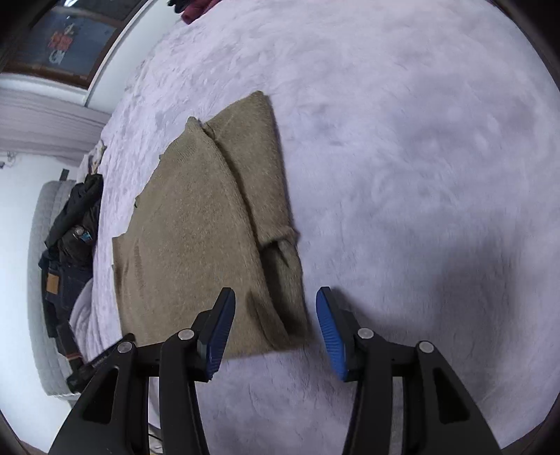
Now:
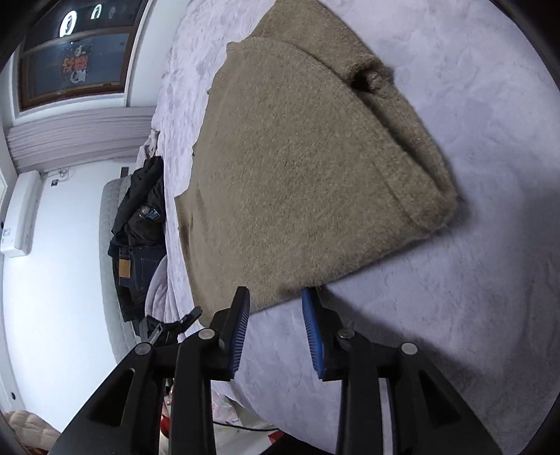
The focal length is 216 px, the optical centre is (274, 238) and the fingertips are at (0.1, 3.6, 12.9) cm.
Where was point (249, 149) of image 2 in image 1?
[186, 250]
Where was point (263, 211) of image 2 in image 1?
[189, 300]
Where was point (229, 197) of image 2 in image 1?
[165, 275]
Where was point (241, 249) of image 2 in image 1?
[170, 317]
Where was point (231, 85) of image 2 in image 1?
[181, 171]
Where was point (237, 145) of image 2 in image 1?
[176, 237]
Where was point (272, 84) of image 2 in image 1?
[211, 204]
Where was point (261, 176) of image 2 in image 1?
[192, 276]
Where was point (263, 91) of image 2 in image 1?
[203, 203]
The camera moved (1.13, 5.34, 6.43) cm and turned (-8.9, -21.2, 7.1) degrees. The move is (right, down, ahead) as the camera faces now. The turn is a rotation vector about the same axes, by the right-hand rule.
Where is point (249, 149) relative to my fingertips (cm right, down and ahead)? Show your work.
Same point in image 1: (186, 250)
Lens distortion: too large to triangulate
Depth by eye ≈ 15.4 cm
Right of the camera ≈ -1.9 cm
Down from the camera ≈ -6.8 cm
From the fingertips = (right, down, depth) - fingertips = (-1.9, -6.8, 15.4) - (0.1, 3.6, 12.9) = (-2.0, -10.4, 2.5) cm
Between the fingers? no
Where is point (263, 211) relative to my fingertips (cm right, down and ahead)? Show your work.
Same point in image 1: (189, 300)
Lens distortion: too large to triangulate
Depth by eye ≈ 14.9 cm
Right of the camera = (x - centre x) · depth / focal length = (263 - 274) · 14.9 / 216 = -0.8 cm
Down from the camera = (y - centre y) · depth / focal length = (211 - 238) · 14.9 / 216 = -1.9 cm
From the fingertips = (right, down, depth) - fingertips = (-0.8, -1.9, 14.9) - (0.1, 3.6, 12.9) = (-0.9, -5.5, 2.0) cm
Between the fingers? no
